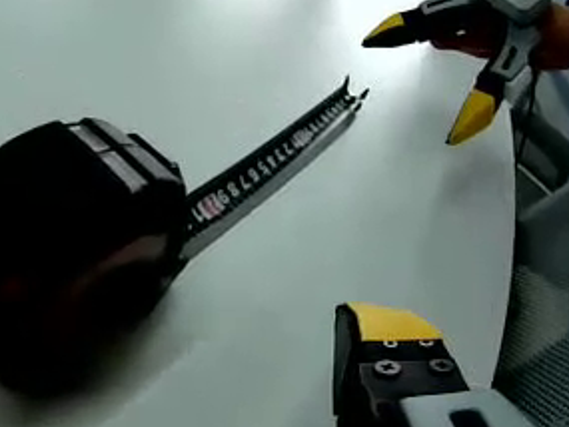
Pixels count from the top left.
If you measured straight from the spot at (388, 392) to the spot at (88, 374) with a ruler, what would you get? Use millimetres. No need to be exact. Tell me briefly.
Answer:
Approximately 109 millimeters.
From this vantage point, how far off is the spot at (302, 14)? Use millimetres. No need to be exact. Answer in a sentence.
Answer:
It's roughly 526 millimeters from the lens.
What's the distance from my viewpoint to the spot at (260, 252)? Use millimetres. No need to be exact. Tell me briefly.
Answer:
Estimated at 219 millimeters.
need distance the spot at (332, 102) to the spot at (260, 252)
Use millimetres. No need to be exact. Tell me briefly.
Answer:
approx 163 millimeters
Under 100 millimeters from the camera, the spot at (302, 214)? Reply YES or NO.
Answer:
NO
